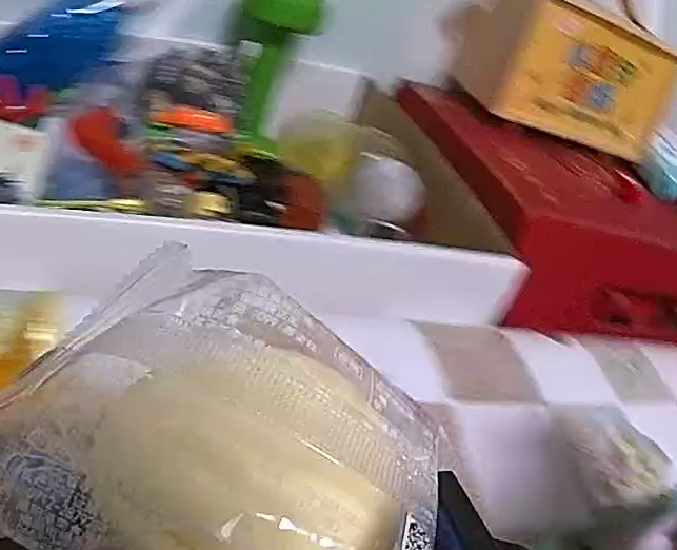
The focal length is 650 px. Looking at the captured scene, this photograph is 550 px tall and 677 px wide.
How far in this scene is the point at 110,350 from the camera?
10.0 centimetres

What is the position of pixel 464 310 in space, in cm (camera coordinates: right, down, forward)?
(7.4, 2.0, 37.2)

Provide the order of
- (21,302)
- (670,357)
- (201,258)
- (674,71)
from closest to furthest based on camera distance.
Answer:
(21,302)
(201,258)
(670,357)
(674,71)

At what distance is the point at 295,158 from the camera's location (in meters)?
0.51

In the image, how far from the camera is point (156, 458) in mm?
91

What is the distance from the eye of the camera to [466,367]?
0.32 metres

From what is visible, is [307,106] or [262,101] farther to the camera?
[307,106]

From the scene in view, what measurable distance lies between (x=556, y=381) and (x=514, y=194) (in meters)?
0.16

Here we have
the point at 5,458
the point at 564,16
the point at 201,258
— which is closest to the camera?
the point at 5,458

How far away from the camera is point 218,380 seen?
101 millimetres

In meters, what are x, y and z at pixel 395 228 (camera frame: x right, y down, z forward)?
(0.037, -0.031, 0.422)

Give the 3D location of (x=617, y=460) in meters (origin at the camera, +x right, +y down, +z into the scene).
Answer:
(0.151, 0.095, 0.313)

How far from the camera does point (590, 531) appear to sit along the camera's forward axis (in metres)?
0.27

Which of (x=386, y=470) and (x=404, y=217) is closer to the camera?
(x=386, y=470)

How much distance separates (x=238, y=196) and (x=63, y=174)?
4.92 inches

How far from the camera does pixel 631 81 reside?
0.57 meters

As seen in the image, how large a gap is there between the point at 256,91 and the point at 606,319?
34.6 centimetres

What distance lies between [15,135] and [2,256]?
0.460 ft

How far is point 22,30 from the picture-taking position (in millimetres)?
430

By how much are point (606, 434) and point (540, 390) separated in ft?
0.15

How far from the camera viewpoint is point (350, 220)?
0.43 metres

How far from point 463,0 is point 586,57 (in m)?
0.13

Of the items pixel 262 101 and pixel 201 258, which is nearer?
pixel 201 258
